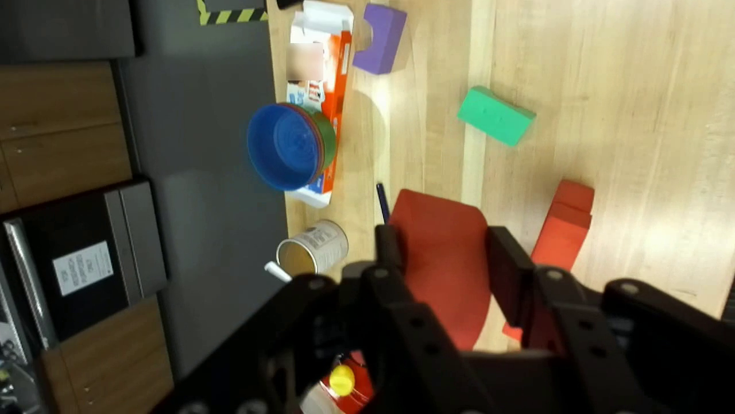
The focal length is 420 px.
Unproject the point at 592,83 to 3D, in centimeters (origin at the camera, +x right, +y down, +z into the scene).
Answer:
(23.4, -12.8, 43.9)

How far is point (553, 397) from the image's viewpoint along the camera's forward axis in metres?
0.082

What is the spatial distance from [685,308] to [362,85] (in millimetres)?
518

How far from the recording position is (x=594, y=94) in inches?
17.37

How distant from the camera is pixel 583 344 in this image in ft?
0.291

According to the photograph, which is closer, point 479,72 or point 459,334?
point 459,334

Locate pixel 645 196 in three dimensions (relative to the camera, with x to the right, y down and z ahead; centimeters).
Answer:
(29.6, -1.1, 45.0)

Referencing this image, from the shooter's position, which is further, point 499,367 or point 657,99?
point 657,99

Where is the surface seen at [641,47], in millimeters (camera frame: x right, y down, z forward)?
(265, -154, 408)

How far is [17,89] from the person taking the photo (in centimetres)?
204.7

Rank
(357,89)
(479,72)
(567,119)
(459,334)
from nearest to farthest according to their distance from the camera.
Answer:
(459,334) < (567,119) < (479,72) < (357,89)

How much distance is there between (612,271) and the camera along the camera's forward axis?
1.612ft

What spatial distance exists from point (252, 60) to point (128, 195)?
4.316ft

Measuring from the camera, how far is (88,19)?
2129 mm

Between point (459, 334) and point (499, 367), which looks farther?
point (459, 334)

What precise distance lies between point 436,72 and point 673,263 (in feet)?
1.120

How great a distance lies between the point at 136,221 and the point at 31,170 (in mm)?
639

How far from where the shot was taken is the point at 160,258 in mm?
2902

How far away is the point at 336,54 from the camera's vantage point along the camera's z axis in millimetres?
560

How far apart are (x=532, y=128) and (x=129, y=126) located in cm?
273.7

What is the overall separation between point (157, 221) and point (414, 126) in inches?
106.40

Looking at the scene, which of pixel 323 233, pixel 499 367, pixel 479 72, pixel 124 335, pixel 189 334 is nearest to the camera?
pixel 499 367

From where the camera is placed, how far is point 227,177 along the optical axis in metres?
2.282
